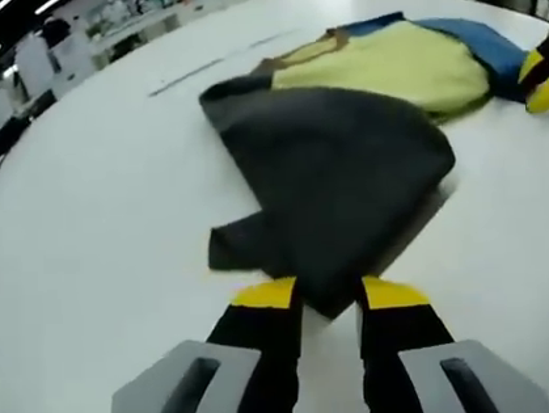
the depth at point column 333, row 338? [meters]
Around 0.113 meters.
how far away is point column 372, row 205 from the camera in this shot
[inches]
Roughly 5.4 inches from the viewpoint.
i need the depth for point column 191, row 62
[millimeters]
Estimated at 427 millimeters.
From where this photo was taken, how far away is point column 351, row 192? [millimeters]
146 millimeters.
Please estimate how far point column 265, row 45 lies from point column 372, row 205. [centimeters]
Approximately 36.4 centimeters.
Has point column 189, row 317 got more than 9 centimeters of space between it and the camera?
Yes.
